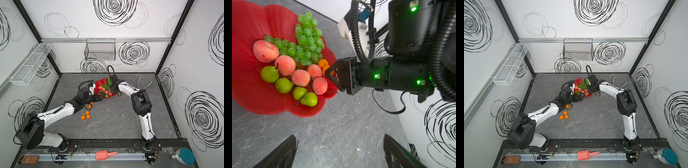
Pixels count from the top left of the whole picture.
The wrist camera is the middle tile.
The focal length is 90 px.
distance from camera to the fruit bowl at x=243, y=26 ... 17.3 centimetres
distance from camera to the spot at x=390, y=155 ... 8.3 centimetres
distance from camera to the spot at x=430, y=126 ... 54.3 centimetres
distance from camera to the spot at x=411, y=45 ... 12.0 centimetres
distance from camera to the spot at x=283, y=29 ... 23.8 centimetres
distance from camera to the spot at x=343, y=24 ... 18.9 centimetres
